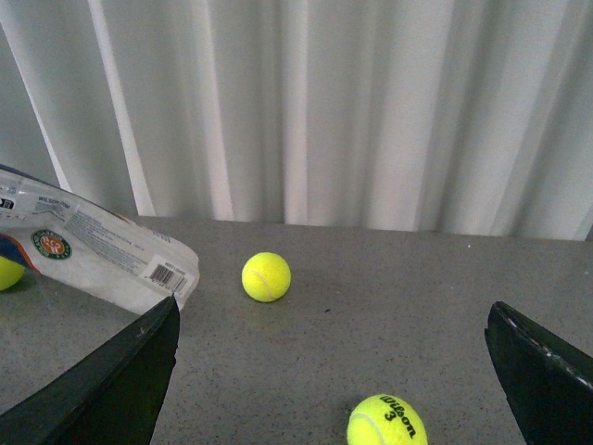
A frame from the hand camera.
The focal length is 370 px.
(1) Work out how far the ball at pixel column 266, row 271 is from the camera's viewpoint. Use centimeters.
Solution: approx. 49.6 cm
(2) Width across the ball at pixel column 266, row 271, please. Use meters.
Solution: approx. 0.066 m
